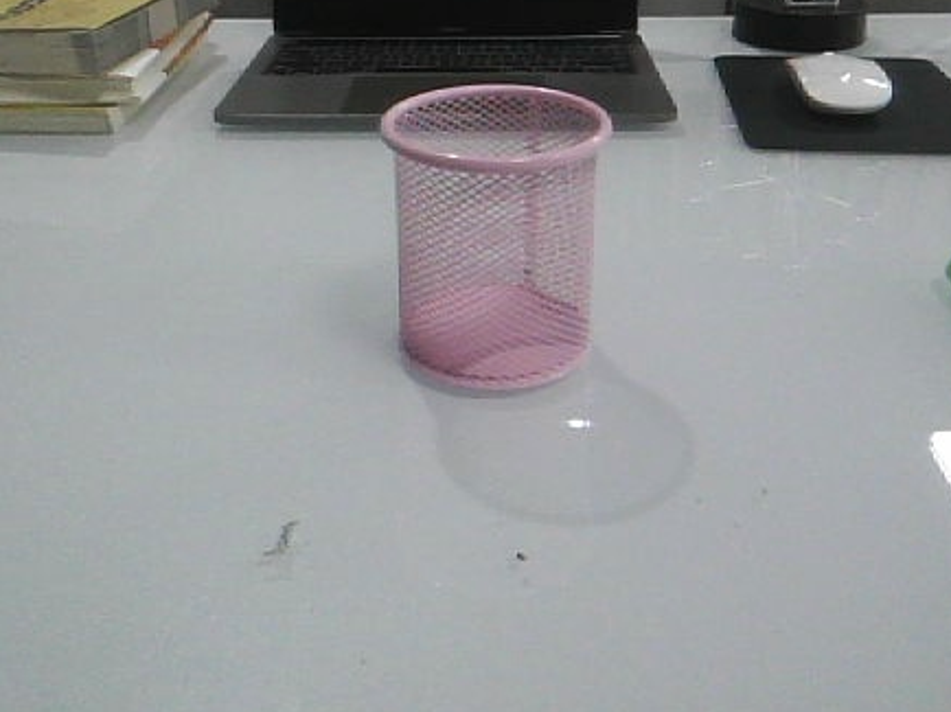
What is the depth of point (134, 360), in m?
0.450
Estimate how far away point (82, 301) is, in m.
0.496
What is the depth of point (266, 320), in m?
0.478
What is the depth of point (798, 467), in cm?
38.2
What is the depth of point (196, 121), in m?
0.726
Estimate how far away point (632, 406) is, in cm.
41.7
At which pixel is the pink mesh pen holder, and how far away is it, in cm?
(498, 185), 38.5 cm
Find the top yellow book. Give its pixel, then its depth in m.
(73, 25), 0.696 m
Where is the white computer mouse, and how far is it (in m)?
(829, 84), 0.705 m
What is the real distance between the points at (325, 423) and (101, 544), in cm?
9.2
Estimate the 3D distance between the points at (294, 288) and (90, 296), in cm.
9.4
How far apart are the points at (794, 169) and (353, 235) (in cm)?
26.6
